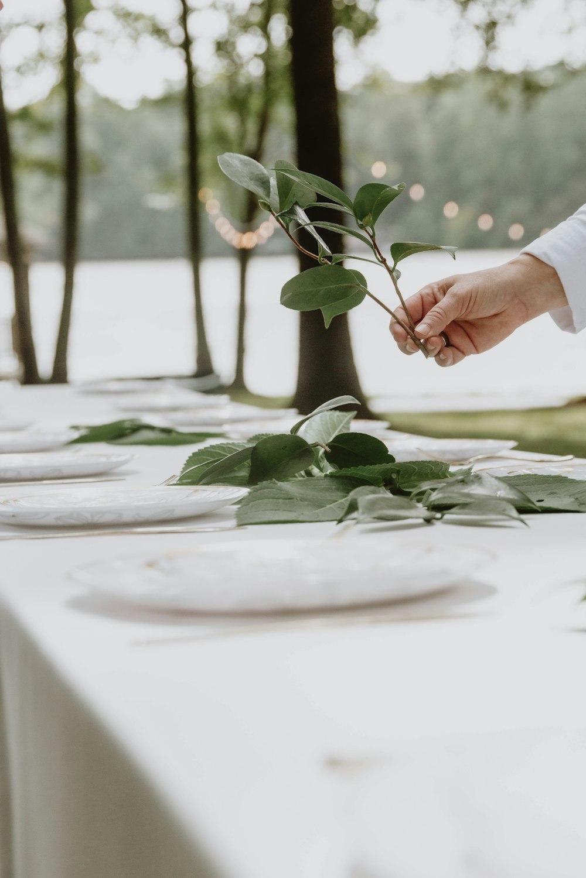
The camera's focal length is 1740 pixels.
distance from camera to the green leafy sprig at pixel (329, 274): 1.462 m.
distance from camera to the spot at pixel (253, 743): 0.986 m.
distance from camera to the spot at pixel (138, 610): 1.173 m.
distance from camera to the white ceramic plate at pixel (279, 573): 1.161 m.
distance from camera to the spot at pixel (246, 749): 0.981 m.
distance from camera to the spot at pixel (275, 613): 1.157 m.
